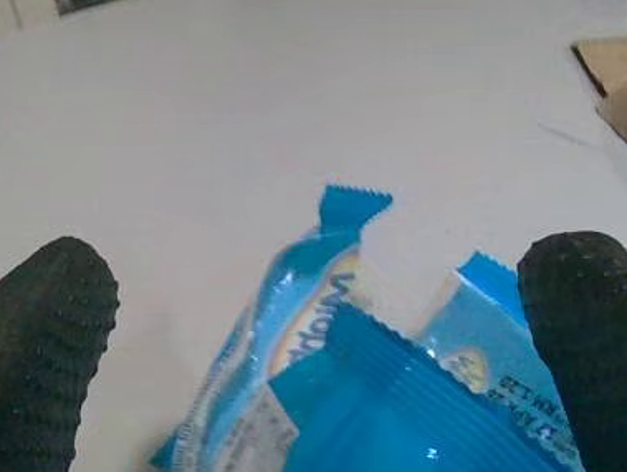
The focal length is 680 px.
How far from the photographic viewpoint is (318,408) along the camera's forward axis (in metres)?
0.125

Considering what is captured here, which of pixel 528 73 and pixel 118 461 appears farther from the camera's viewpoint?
pixel 528 73

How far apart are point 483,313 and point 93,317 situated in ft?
0.386

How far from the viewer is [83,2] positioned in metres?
1.018

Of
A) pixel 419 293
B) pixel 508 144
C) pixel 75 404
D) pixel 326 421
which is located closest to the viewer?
pixel 75 404

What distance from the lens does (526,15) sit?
1.379ft

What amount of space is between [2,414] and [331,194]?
0.130 m

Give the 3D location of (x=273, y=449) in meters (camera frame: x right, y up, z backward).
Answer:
(-0.008, -0.041, -0.129)

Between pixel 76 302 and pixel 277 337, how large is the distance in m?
0.079

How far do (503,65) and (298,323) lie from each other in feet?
0.824

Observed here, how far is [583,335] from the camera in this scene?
0.088 meters

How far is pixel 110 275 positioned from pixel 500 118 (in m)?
0.249

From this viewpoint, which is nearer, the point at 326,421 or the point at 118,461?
the point at 326,421

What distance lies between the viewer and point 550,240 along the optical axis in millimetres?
100

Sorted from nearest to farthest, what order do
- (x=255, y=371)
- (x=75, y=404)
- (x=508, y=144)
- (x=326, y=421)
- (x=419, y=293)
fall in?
(x=75, y=404)
(x=326, y=421)
(x=255, y=371)
(x=419, y=293)
(x=508, y=144)

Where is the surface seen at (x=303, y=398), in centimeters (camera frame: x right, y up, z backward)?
(-0.2, -3.1, -12.8)

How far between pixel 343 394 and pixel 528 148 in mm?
197

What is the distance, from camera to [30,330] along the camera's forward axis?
0.072 meters

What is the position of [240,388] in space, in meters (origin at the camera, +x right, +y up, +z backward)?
(-0.017, -0.035, -0.152)

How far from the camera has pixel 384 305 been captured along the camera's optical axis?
8.35 inches

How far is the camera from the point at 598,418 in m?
0.084

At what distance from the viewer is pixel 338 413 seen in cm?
12.2
